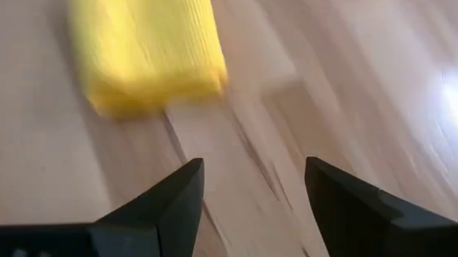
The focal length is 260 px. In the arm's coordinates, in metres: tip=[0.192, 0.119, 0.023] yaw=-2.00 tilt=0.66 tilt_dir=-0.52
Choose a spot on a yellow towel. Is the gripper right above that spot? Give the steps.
Yellow towel: pixel (151, 61)
Where the gripper would land: (244, 177)
Gap right in the picture ≈ -0.051 m
Gap up in the picture ≈ 0.057 m
Picture right, in the arm's axes = (cos(yaw), sin(yaw)) = (cos(-2.00), sin(-2.00)) = (-0.416, -0.909)
Picture up, in the arm's axes = (-sin(yaw), cos(yaw)) = (0.909, -0.416)
Move = gap right * picture right + gap up * picture up = -0.051 * (-0.416, -0.909) + 0.057 * (0.909, -0.416) = (0.073, 0.023) m
New position = tip + move = (0.192, 0.119) + (0.073, 0.023) = (0.265, 0.142) m
Distance to move = sqrt(0.073^2 + 0.023^2) = 0.077 m
Lined up (within 0.02 m)? 0.077 >= 0.02, so no
